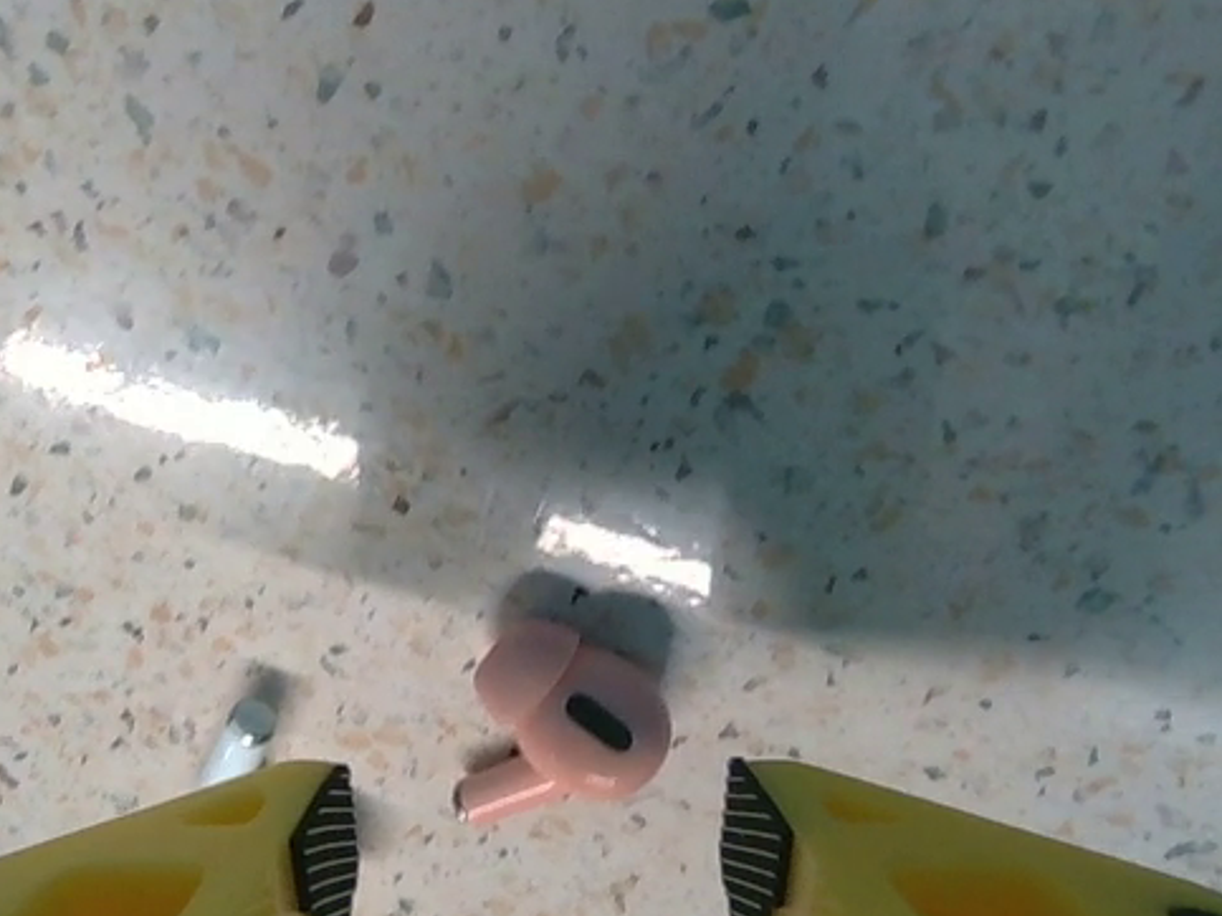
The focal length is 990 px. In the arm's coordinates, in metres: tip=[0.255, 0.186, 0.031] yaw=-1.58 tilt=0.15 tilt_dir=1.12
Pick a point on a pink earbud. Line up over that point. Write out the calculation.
Pink earbud: pixel (573, 730)
Where the gripper would land: (553, 716)
Offset right in the picture ≈ 0.002 m
Offset up in the picture ≈ -0.002 m
Picture right, in the arm's axes = (cos(yaw), sin(yaw)) = (cos(-1.58), sin(-1.58)) = (-0.009, -1.000)
Picture up, in the arm's axes = (-sin(yaw), cos(yaw)) = (1.000, -0.009)
Move = offset right × picture right + offset up × picture up = 0.002 × (-0.009, -1.000) + (-0.002) × (1.000, -0.009) = (-0.002, -0.002) m
New position = tip + move = (0.255, 0.186) + (-0.002, -0.002) = (0.253, 0.184) m
Distance to move = √((-0.002)² + (-0.002)²) = 0.003 m
Lined up to begin with (within 0.02 m)? 0.003 < 0.02, so yes
